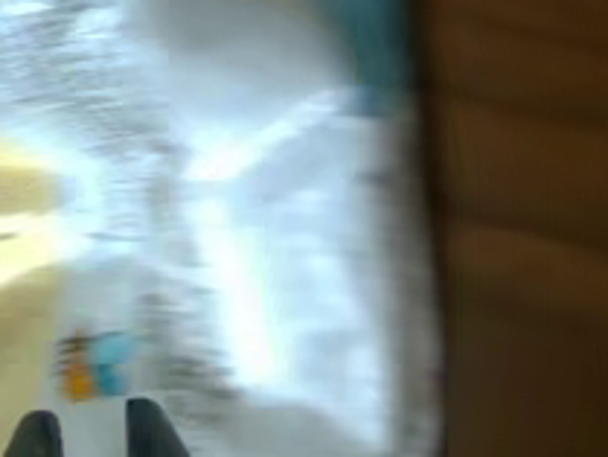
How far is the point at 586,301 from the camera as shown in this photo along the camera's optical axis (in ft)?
0.804

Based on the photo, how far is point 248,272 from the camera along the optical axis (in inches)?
7.93

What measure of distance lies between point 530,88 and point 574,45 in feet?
0.041

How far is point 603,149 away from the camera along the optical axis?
0.230 metres

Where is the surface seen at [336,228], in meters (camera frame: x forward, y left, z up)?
(0.205, -0.006, 0.000)

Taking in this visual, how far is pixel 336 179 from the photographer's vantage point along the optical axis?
0.201m

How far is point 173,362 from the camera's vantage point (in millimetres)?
202

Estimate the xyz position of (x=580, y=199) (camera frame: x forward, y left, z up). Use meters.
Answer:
(0.234, -0.060, 0.007)

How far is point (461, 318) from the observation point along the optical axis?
0.240m

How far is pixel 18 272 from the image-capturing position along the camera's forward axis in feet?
0.615

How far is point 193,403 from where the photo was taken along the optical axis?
20.5cm

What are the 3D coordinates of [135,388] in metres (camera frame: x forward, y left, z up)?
(0.201, 0.036, -0.034)

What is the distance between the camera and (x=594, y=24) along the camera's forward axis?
21.8 cm
